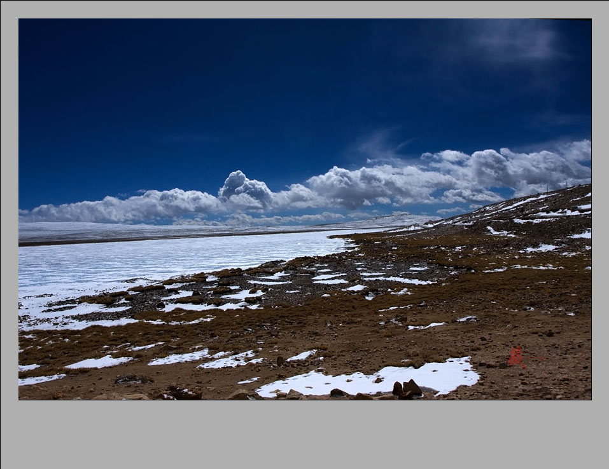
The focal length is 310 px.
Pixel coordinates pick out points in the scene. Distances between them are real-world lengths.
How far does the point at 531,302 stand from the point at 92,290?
89.0 feet

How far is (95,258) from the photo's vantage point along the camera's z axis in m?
46.7

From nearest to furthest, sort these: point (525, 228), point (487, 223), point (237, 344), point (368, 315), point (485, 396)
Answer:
point (485, 396) → point (237, 344) → point (368, 315) → point (525, 228) → point (487, 223)

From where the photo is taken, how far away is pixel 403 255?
35094 mm

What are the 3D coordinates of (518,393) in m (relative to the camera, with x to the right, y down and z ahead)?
(3.29, 2.45, 4.75)

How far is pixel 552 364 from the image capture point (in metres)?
6.18

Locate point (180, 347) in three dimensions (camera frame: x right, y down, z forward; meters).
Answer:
(-4.48, 4.07, 11.12)

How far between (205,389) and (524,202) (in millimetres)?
89944

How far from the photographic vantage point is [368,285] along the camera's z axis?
2166 cm

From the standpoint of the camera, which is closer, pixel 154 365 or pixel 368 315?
pixel 154 365

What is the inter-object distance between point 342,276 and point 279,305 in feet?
29.8

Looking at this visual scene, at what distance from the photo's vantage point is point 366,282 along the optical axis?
22.5 meters

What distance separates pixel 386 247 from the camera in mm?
46062

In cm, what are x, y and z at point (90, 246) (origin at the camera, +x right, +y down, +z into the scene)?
(-5409, 313, 7775)

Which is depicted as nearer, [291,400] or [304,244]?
[291,400]

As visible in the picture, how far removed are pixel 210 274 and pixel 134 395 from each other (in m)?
23.8

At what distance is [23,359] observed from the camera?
10648 mm

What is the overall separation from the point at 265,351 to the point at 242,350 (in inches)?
34.9

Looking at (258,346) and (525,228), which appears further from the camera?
(525,228)

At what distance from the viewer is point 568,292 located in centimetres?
1459

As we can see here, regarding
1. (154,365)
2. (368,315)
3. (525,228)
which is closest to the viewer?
(154,365)

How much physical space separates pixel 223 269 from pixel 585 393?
29.6m

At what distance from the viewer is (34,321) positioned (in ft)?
51.1
